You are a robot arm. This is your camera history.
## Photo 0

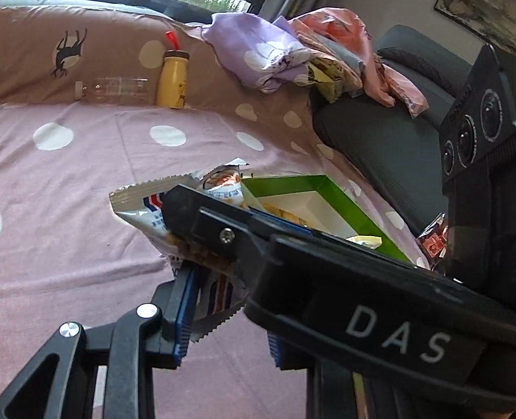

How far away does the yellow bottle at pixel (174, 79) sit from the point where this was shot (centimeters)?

About 50.6 cm

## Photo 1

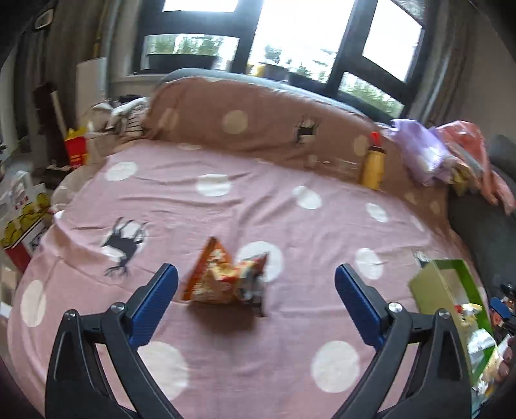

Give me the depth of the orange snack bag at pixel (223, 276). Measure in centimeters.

About 18.5 cm

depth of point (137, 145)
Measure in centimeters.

About 41.3 cm

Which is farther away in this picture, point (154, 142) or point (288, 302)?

Point (154, 142)

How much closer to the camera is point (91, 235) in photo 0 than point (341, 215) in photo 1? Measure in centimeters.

16.3 cm

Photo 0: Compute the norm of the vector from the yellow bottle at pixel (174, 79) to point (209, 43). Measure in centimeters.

About 14.8 cm

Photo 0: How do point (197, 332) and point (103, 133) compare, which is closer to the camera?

Point (197, 332)

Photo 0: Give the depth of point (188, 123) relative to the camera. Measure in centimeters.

About 49.7 cm

